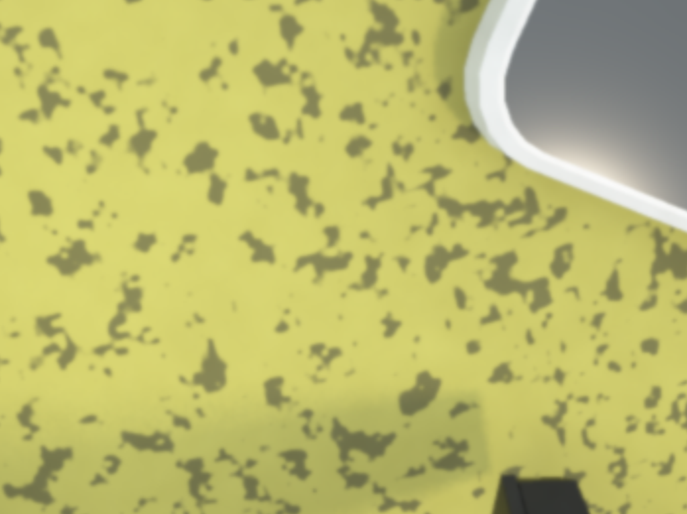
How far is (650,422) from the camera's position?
0.382 feet

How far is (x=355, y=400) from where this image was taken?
108mm

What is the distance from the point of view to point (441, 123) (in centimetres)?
9.9

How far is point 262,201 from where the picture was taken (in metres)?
0.098

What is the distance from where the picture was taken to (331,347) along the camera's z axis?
10.5cm

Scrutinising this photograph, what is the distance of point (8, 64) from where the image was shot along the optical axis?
88mm

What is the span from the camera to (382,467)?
11.2 cm
